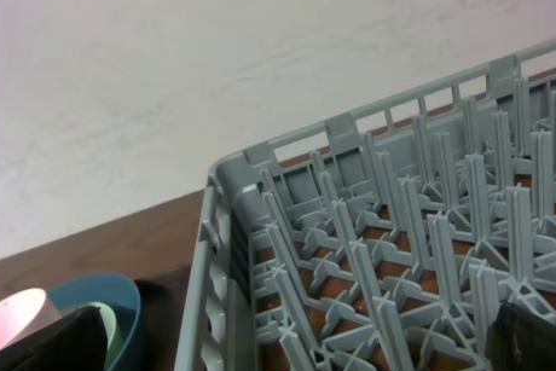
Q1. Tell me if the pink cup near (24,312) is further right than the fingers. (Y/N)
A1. N

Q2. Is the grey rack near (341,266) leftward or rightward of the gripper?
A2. Right

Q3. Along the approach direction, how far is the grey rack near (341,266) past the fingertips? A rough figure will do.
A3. 0.23 meters

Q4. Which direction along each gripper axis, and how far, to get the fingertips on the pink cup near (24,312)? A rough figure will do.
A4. Left 0.22 meters, down 0.15 meters, forward 0.18 meters

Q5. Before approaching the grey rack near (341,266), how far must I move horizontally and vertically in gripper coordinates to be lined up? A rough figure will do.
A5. Right 0.04 meters, down 0.14 meters

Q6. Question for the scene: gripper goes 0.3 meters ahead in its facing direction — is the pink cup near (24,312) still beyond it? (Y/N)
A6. N

